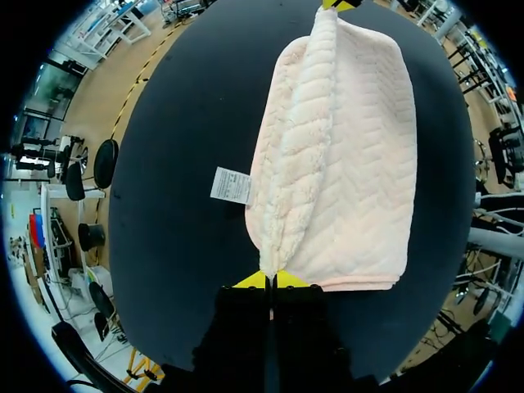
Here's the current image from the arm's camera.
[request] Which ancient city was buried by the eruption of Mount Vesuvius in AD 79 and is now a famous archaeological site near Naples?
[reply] Pompeii
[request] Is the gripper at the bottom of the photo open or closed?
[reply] The gripper is closed.
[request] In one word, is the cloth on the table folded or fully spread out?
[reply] Folded
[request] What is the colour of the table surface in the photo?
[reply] The table surface is black.
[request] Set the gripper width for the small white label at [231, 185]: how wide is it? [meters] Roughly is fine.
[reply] Around 0.04 m
